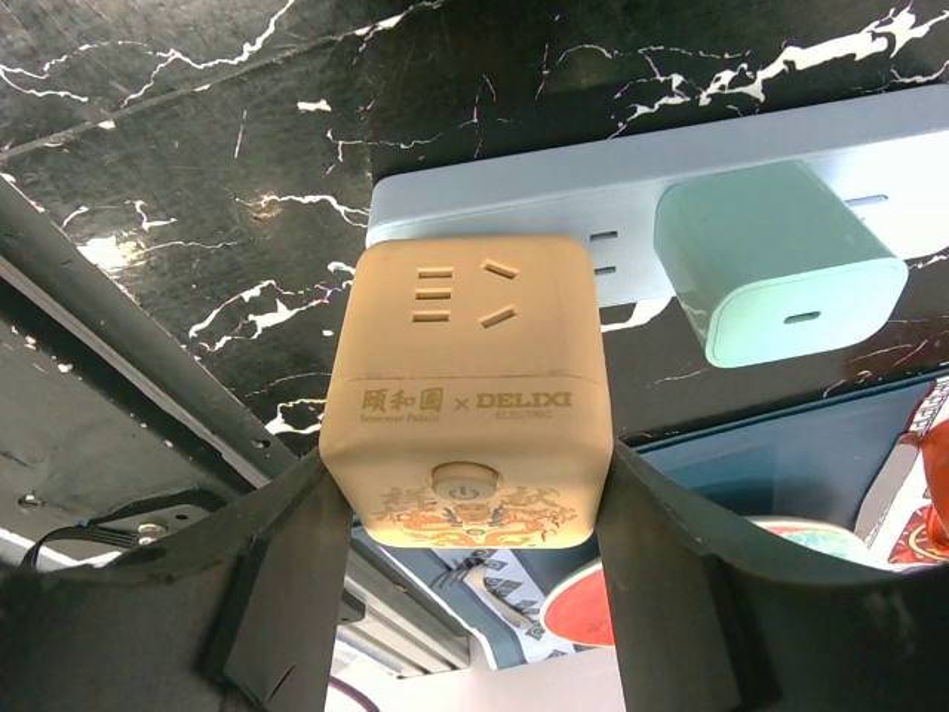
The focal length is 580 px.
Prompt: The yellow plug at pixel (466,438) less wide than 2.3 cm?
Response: no

